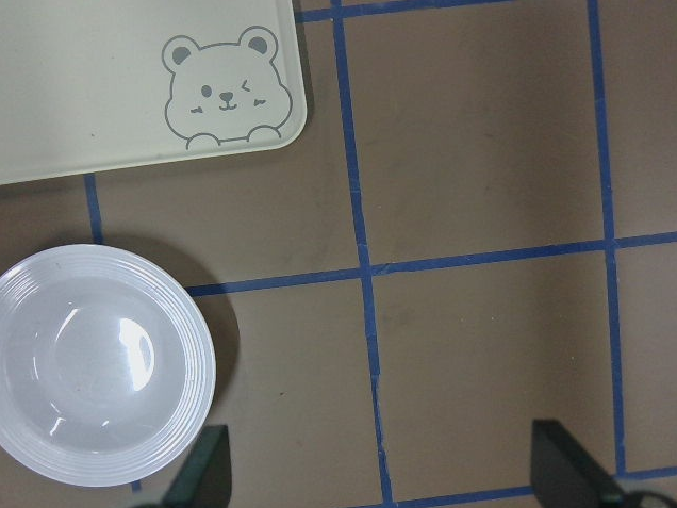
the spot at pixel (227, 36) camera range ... 44.4 centimetres
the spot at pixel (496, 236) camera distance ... 47.1 centimetres
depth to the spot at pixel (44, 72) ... 44.3 centimetres
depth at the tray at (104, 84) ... 44.5 centimetres
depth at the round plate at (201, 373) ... 45.1 centimetres
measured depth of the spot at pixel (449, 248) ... 47.1 centimetres
